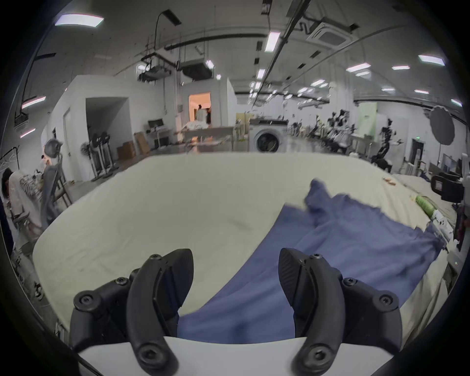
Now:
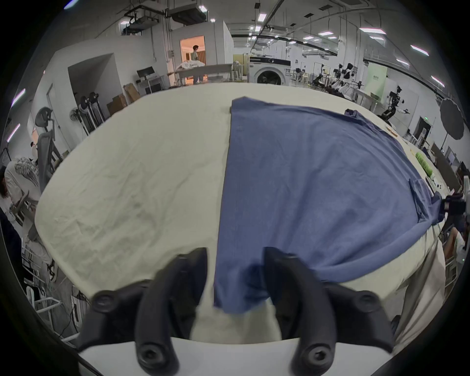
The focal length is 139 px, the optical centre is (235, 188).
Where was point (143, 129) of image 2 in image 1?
[138, 215]
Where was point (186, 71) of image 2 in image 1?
[191, 132]
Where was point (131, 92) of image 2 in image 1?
[141, 141]
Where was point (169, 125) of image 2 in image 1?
[162, 219]
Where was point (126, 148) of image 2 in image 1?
[121, 238]
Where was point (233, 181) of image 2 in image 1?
[213, 308]
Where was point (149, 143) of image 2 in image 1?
[142, 241]
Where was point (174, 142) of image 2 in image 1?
[164, 247]
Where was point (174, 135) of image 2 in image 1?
[165, 236]
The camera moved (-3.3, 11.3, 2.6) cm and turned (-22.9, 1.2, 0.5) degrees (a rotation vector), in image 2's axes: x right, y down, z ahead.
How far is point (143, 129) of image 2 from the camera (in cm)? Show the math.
In image 1: (138, 215)
Lens distortion: too large to triangulate
Depth by eye ≈ 31.8 cm
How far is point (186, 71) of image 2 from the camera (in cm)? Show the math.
In image 1: (191, 132)
Lens distortion: too large to triangulate
Depth by eye ≈ 141.1 cm
